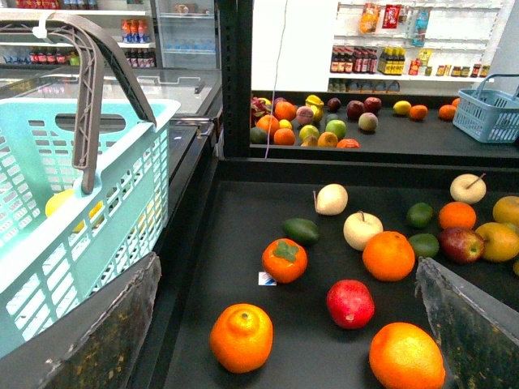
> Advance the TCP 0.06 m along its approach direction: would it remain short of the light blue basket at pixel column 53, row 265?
Yes
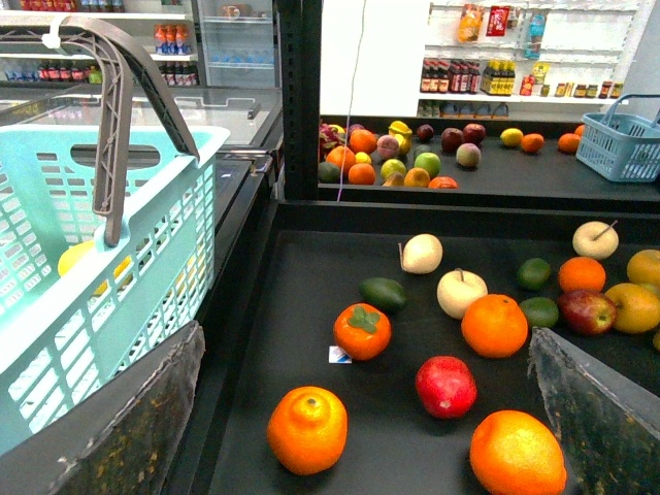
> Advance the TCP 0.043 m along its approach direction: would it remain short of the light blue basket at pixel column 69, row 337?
Yes
